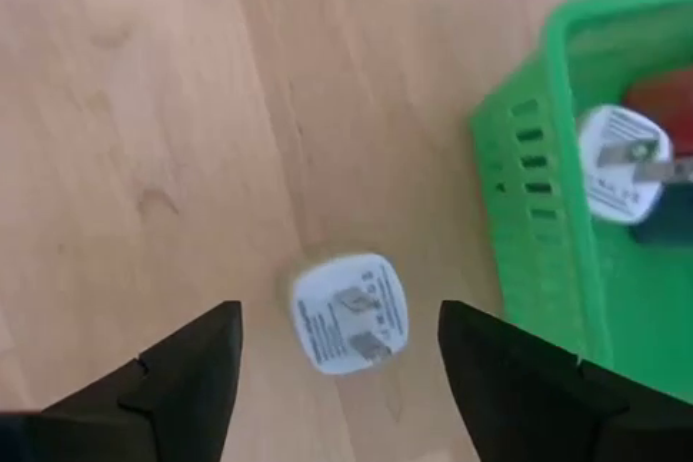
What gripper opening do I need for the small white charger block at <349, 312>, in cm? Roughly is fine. 3 centimetres
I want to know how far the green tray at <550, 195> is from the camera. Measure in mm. 115 millimetres
